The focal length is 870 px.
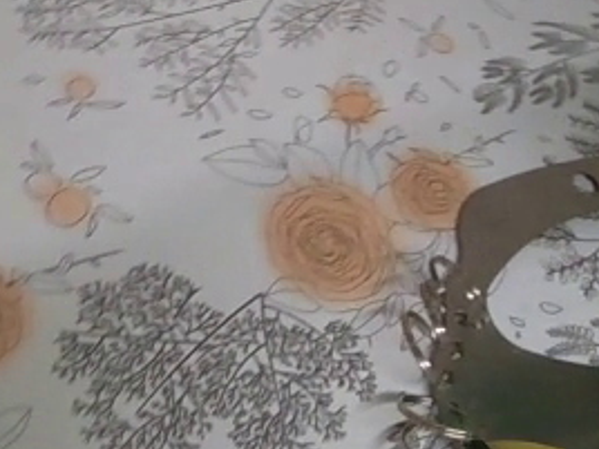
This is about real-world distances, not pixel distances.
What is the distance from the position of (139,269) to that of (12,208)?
3.9cm

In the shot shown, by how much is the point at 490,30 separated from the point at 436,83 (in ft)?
0.13

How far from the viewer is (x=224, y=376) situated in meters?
0.23

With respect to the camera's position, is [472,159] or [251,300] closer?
[251,300]

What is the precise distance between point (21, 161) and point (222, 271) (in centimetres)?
6.6

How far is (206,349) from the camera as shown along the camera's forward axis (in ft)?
0.77

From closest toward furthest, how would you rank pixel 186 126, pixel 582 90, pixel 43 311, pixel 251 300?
pixel 43 311 → pixel 251 300 → pixel 186 126 → pixel 582 90

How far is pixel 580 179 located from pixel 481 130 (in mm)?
36

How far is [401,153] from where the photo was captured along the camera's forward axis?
0.29 m

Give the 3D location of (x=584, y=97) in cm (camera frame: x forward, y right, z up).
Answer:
(32.9, 10.0, 4.6)

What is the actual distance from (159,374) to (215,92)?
3.78 inches

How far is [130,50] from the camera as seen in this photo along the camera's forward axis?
0.900ft

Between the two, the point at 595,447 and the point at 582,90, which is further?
the point at 582,90

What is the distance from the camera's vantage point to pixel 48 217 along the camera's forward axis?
0.24 meters

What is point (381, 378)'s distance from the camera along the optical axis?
24.8 cm

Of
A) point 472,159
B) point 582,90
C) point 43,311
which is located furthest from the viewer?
point 582,90

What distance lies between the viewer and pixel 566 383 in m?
0.27

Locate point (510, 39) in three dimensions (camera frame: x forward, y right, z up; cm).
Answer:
(33.3, 7.6, 6.9)

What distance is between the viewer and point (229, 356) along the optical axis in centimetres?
23.6

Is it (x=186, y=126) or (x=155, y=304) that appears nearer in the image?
(x=155, y=304)

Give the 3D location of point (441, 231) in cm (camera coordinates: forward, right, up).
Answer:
(28.0, 4.2, -0.2)

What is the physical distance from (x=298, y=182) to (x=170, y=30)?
0.221ft

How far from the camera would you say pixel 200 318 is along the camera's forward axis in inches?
9.37
